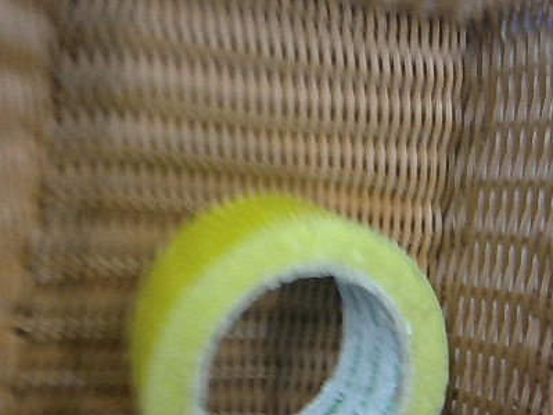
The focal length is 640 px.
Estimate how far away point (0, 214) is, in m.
0.207
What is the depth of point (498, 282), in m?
0.265
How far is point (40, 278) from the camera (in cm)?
23.0
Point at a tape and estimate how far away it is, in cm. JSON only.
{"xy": [246, 247], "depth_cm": 21.9}
